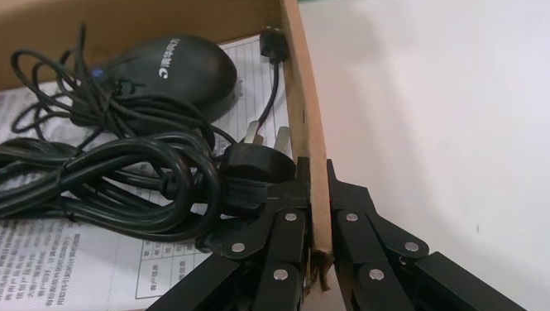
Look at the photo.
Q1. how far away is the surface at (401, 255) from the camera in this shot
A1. About 94mm.

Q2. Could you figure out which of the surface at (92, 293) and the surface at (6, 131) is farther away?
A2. The surface at (6, 131).

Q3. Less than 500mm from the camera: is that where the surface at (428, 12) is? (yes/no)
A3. Yes.

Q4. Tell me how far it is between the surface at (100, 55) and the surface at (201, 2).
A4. About 88mm.

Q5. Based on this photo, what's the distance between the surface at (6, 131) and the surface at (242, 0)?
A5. About 190mm.

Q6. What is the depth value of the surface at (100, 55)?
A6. About 274mm.

